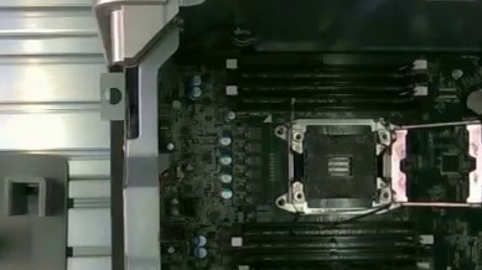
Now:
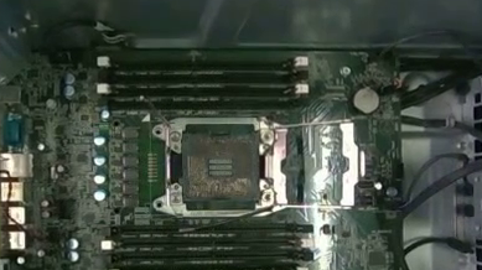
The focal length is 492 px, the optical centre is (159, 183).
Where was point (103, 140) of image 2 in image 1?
[229, 140]
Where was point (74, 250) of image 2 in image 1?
[203, 247]
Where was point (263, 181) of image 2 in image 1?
[380, 180]
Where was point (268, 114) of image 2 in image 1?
[384, 115]
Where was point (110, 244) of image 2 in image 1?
[240, 241]
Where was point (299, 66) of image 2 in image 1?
[417, 69]
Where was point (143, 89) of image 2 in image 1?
[265, 91]
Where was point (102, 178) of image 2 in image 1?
[229, 177]
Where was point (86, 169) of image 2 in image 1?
[210, 168]
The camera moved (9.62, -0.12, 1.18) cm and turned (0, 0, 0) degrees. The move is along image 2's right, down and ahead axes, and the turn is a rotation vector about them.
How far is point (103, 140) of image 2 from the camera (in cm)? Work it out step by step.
Match in image 1: (229, 140)
Lens distortion: small
With the camera's turn undone = (229, 140) rotated by (0, 0, 0) degrees = (229, 140)
Disparity in x = 229 - 103 = 126 px
Pixels from centre = 229 - 159 = 70 px
Depth = (focal length * move right - pixels from centre * move ahead) / disparity = (492 * 9.62 - 70 * 1.18) / 126 = (4733.04 - 82.6) / 126 = 4650.44 / 126 = 36.9 cm
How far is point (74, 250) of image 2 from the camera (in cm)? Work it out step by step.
Match in image 1: (203, 247)
Lens distortion: small
With the camera's turn undone = (203, 247) rotated by (0, 0, 0) degrees = (203, 247)
Disparity in x = 203 - 74 = 129 px
Pixels from centre = 203 - 159 = 44 px
Depth = (focal length * move right - pixels from centre * move ahead) / disparity = (492 * 9.62 - 44 * 1.18) / 129 = (4733.04 - 51.92) / 129 = 4681.12 / 129 = 36.3 cm
